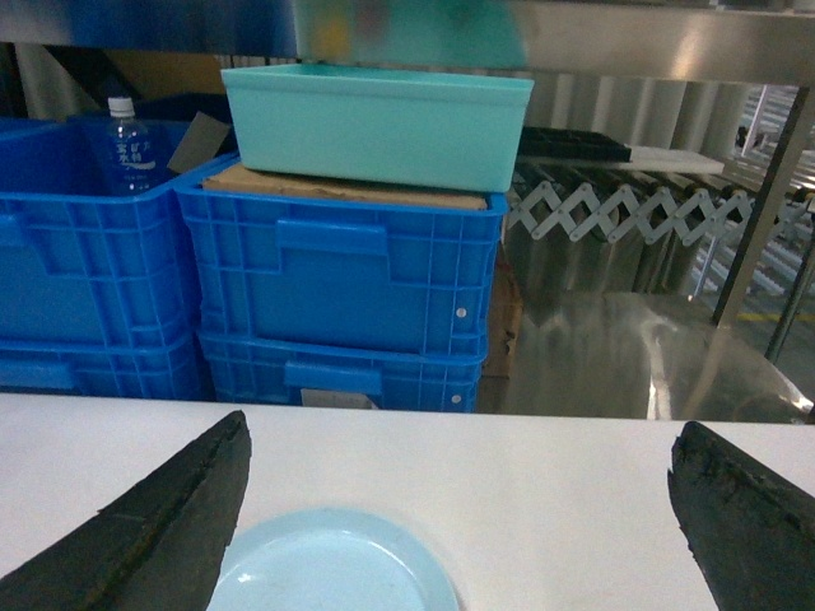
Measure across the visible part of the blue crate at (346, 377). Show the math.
Physical size ≈ 29.8 cm
Endpoints: (210, 367), (477, 387)
Apparent size = sqrt((477 - 210)^2 + (387 - 367)^2) = 268 px
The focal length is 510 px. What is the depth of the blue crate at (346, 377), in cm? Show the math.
Distance from the camera = focal length * physical size / apparent size = 510 * 29.8 / 268 = 56.7 cm
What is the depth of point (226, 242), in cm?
49.9
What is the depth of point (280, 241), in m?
0.48
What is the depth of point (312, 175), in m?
0.55
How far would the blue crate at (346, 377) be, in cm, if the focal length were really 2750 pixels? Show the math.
Distance from the camera = focal length * physical size / apparent size = 2750 * 29.8 / 268 = 305.8 cm
